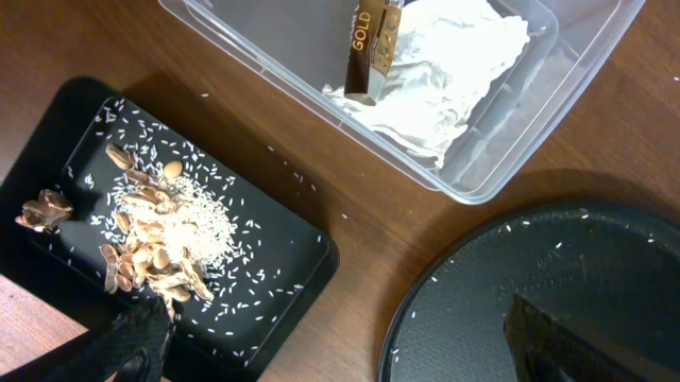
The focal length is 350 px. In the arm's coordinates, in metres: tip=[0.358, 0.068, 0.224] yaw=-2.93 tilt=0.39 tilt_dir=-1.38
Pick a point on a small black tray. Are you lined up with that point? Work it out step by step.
Small black tray: at (53, 263)
Where the gripper would land: (338, 210)
Error right in the image ≈ -0.271 m
Error up in the image ≈ -0.053 m
Image right, in the arm's axes = (cos(yaw), sin(yaw)) = (cos(-2.93), sin(-2.93)) = (-0.978, -0.210)
Image up, in the arm's axes = (-sin(yaw), cos(yaw)) = (0.210, -0.978)
Move = error right * image right + error up * image up = -0.271 * (-0.978, -0.210) + (-0.053) * (0.210, -0.978) = (0.254, 0.109) m
Goal = tip + move = (0.358, 0.068) + (0.254, 0.109) = (0.612, 0.177) m
Distance to move = sqrt(0.254^2 + 0.109^2) = 0.276 m
Lined up (within 0.02 m)? 0.276 >= 0.02, so no
